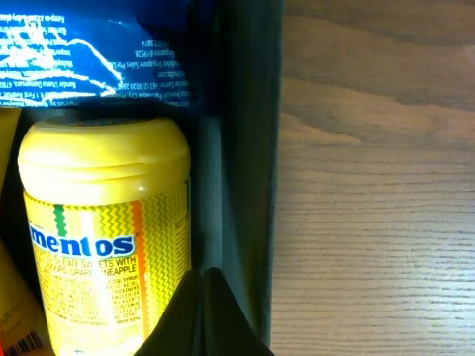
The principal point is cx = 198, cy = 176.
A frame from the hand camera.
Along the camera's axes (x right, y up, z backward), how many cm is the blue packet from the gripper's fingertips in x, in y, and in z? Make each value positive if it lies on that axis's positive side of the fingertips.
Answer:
[-4.2, 7.2, -0.1]
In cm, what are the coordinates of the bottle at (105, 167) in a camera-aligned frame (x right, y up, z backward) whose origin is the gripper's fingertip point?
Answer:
[-2.5, 3.7, 0.6]
